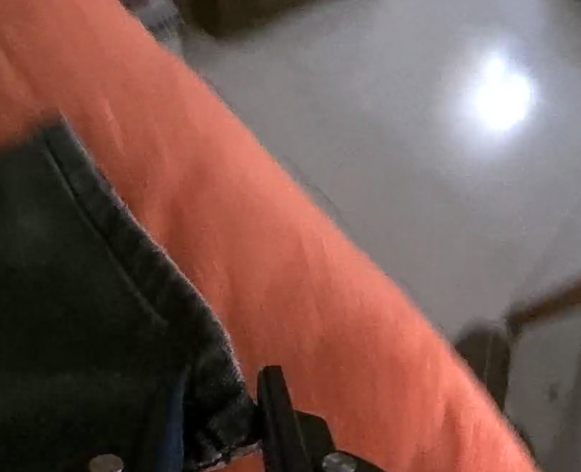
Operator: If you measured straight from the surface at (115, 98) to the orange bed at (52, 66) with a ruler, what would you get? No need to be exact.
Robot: Roughly 6 cm.
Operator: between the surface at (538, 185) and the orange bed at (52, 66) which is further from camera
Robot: The surface at (538, 185).
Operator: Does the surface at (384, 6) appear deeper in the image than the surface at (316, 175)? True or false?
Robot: True.
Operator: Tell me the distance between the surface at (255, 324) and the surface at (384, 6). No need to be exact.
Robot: Roughly 128 cm.
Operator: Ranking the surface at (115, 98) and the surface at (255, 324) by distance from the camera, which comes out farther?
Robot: The surface at (115, 98).
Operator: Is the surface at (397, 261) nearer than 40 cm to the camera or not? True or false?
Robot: False.
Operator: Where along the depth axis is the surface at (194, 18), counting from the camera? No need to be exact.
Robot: Roughly 97 cm.
